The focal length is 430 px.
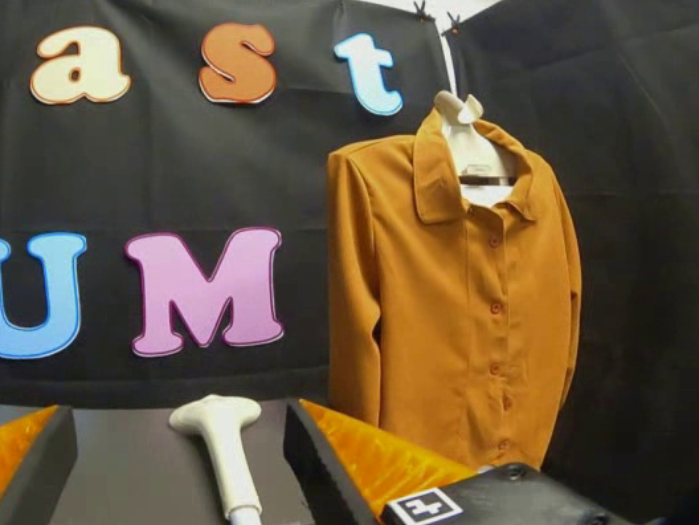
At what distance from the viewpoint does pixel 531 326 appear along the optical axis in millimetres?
628

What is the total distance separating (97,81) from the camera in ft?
2.589

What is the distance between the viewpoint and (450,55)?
143.8 centimetres

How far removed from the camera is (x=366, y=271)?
0.536 meters

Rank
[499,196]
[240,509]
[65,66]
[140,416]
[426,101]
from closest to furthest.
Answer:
1. [240,509]
2. [140,416]
3. [499,196]
4. [65,66]
5. [426,101]

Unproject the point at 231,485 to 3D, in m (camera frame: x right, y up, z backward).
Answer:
(-0.091, -0.251, -0.362)

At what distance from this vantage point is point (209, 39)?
943mm

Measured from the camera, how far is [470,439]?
574 mm

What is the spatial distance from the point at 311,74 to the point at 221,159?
0.405 metres

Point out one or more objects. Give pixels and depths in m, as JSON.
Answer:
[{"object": "steamer", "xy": [232, 475], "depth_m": 0.378}]

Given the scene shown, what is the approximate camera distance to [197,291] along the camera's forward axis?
3.129 ft

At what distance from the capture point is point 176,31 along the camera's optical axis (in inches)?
35.05

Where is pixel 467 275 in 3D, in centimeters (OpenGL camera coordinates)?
(16.7, -2.2, -58.8)

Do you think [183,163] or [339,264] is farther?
[183,163]

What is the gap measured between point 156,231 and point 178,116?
0.323m

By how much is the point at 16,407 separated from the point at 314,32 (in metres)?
1.290

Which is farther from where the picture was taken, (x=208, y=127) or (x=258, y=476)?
(x=208, y=127)

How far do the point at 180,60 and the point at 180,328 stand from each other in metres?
0.757
